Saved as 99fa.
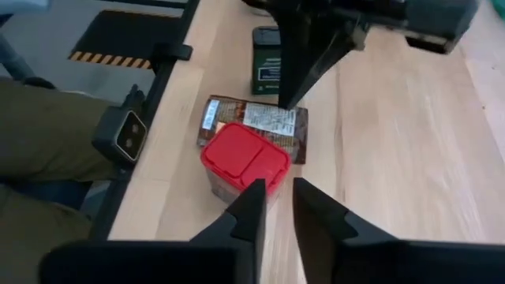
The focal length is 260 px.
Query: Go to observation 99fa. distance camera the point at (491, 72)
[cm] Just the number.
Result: 36.4
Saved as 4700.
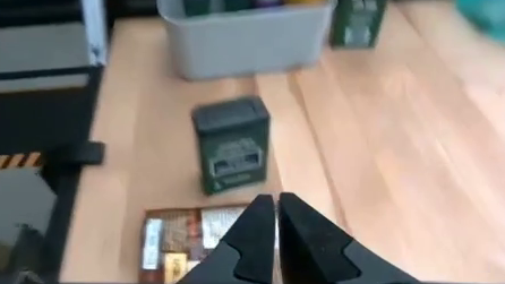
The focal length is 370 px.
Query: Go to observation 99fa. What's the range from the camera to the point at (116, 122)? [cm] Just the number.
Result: 24.9
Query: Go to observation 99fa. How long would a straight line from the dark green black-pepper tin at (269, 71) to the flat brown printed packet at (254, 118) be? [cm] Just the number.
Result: 5.8
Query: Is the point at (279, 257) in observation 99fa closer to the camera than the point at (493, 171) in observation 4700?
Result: Yes.
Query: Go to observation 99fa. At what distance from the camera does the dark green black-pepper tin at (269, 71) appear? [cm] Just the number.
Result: 29.7
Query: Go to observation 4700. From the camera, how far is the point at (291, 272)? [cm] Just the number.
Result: 8.2
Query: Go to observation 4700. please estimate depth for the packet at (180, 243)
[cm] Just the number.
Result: 27.4
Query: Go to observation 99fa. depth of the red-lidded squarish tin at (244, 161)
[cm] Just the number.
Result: 20.0
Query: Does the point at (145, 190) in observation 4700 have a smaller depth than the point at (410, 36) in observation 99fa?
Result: No.
